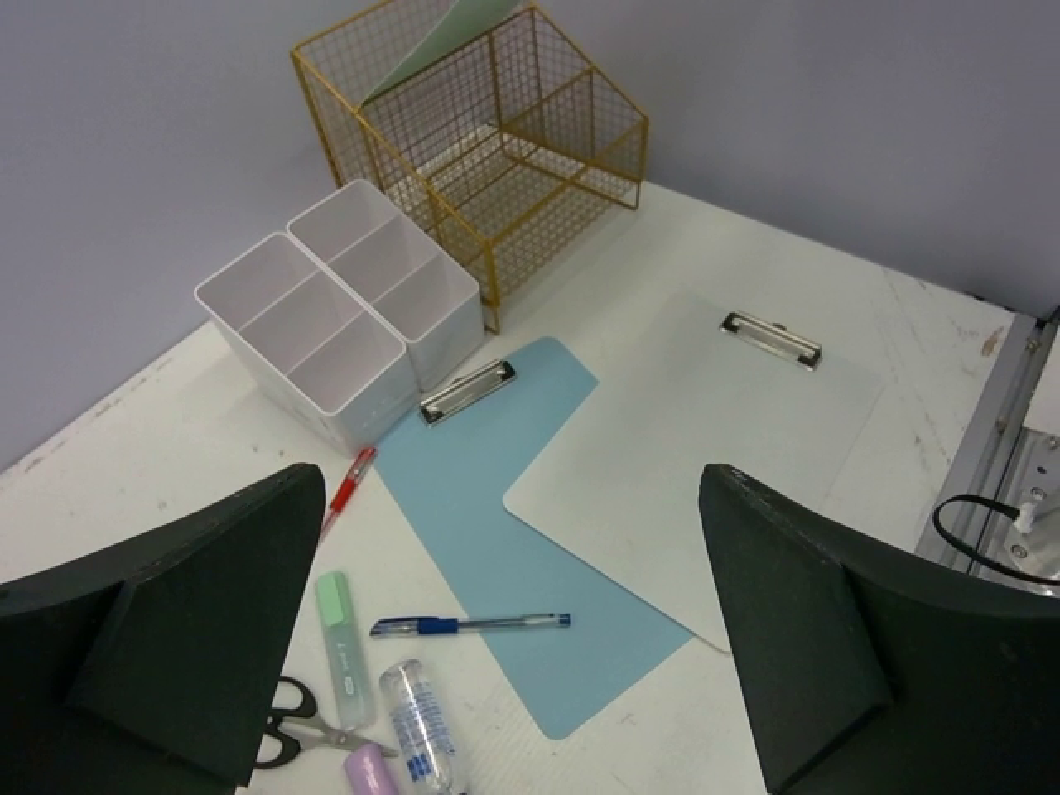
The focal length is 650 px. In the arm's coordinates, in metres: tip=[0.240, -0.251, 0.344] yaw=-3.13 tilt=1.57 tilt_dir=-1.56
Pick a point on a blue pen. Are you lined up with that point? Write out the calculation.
Blue pen: pixel (472, 625)
Where the gripper would land if it went straight down: (564, 770)
Gap right in the picture ≈ -0.064 m
Gap up in the picture ≈ 0.096 m
Picture right, in the arm's axes = (cos(yaw), sin(yaw)) = (cos(-3.13), sin(-3.13)) = (-1.000, -0.012)
Picture up, in the arm's axes = (-sin(yaw), cos(yaw)) = (0.012, -1.000)
Move = gap right × picture right + gap up × picture up = -0.064 × (-1.000, -0.012) + 0.096 × (0.012, -1.000) = (0.065, -0.095) m
Target = tip + move = (0.240, -0.251) + (0.065, -0.095) = (0.305, -0.346) m
Length of the move = √(0.065² + (-0.095)²) = 0.115 m
Lined up (within 0.02 m)? 0.115 ≥ 0.02, so no
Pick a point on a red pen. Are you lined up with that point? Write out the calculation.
Red pen: pixel (348, 482)
Where the gripper would land if it went straight down: (564, 770)
Gap right in the picture ≈ -0.178 m
Gap up in the picture ≈ 0.221 m
Picture right, in the arm's axes = (cos(yaw), sin(yaw)) = (cos(-3.13), sin(-3.13)) = (-1.000, -0.012)
Picture up, in the arm's axes = (-sin(yaw), cos(yaw)) = (0.012, -1.000)
Move = gap right × picture right + gap up × picture up = -0.178 × (-1.000, -0.012) + 0.221 × (0.012, -1.000) = (0.181, -0.219) m
Target = tip + move = (0.240, -0.251) + (0.181, -0.219) = (0.421, -0.470) m
Length of the move = √(0.181² + (-0.219)²) = 0.284 m
Lined up (within 0.02 m)? 0.284 ≥ 0.02, so no
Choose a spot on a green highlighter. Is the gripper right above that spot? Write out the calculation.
Green highlighter: pixel (340, 645)
Where the gripper would land if it went straight down: (564, 770)
Gap right in the picture ≈ -0.159 m
Gap up in the picture ≈ 0.081 m
Picture right, in the arm's axes = (cos(yaw), sin(yaw)) = (cos(-3.13), sin(-3.13)) = (-1.000, -0.012)
Picture up, in the arm's axes = (-sin(yaw), cos(yaw)) = (0.012, -1.000)
Move = gap right × picture right + gap up × picture up = -0.159 × (-1.000, -0.012) + 0.081 × (0.012, -1.000) = (0.160, -0.079) m
Target = tip + move = (0.240, -0.251) + (0.160, -0.079) = (0.400, -0.330) m
Length of the move = √(0.160² + (-0.079)²) = 0.178 m
Lined up (within 0.02 m)? 0.178 ≥ 0.02, so no
